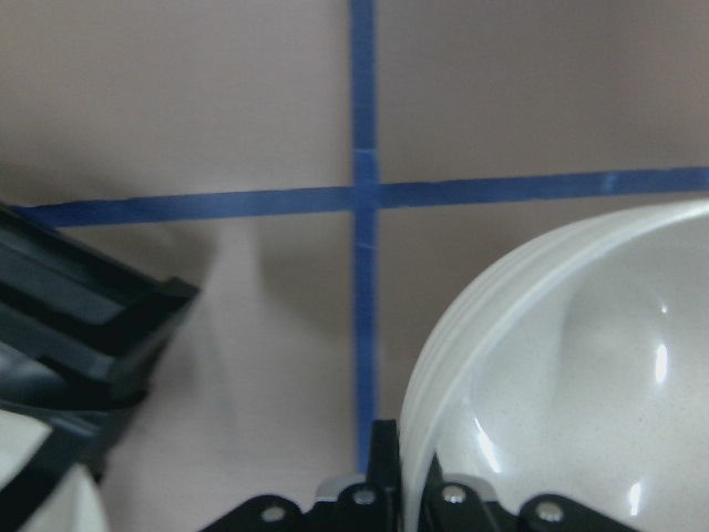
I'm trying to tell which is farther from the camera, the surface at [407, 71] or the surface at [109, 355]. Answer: the surface at [407, 71]
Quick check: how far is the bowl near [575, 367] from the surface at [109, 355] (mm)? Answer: 167 mm
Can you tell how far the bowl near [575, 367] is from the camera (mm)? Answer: 204 mm
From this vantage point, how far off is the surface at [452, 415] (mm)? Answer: 193 mm
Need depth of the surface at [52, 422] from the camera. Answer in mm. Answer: 186 mm
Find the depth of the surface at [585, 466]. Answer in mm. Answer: 203 mm
